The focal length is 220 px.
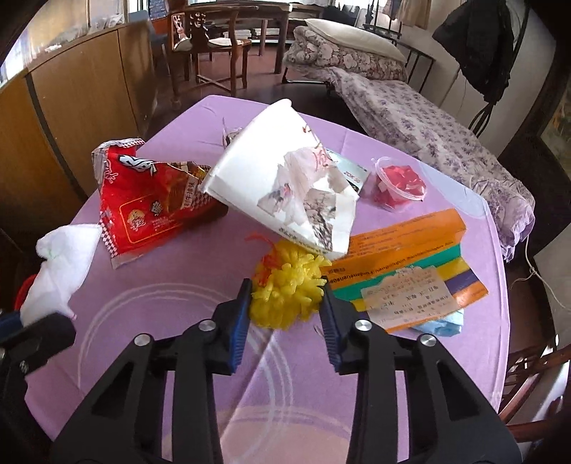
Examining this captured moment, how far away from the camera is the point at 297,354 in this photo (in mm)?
119

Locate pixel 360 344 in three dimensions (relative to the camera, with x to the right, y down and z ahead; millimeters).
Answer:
(28, 43, 70)

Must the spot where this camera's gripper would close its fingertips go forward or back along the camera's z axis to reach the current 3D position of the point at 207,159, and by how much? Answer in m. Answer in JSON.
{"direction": "forward", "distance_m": 0.072}

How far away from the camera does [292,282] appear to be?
103 mm

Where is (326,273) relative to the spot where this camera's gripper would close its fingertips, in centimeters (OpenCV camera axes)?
(2.4, -0.8, 0.5)

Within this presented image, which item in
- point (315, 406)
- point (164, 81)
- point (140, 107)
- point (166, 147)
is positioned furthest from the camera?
point (164, 81)

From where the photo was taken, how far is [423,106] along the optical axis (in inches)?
38.20

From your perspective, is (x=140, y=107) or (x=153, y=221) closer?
(x=153, y=221)

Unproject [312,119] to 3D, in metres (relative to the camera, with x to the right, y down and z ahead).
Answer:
(0.035, -0.147, 0.268)

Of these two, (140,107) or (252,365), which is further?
(140,107)

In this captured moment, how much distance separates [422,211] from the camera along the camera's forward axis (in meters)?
0.201

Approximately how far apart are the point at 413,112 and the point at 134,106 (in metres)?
1.416

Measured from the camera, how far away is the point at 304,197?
0.107 m

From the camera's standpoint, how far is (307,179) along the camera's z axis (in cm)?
11.2

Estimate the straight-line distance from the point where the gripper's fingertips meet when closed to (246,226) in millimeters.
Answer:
61

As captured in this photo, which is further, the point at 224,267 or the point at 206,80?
the point at 206,80

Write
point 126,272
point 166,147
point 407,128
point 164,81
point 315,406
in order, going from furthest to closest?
point 164,81 → point 407,128 → point 166,147 → point 126,272 → point 315,406

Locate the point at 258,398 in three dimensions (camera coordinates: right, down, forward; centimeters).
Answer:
(-1.7, 10.0, 10.0)

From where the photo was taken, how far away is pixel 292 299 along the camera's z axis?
0.103 m

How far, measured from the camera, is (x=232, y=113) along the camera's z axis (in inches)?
10.10

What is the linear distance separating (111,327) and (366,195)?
0.795 feet

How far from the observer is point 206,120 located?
0.244 m

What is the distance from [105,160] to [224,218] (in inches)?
3.96

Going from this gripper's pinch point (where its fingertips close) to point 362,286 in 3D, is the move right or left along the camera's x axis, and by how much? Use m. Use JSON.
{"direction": "right", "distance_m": 0.048}

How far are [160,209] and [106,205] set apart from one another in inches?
1.71

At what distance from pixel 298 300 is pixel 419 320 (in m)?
0.070

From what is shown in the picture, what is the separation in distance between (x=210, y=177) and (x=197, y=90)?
1721mm
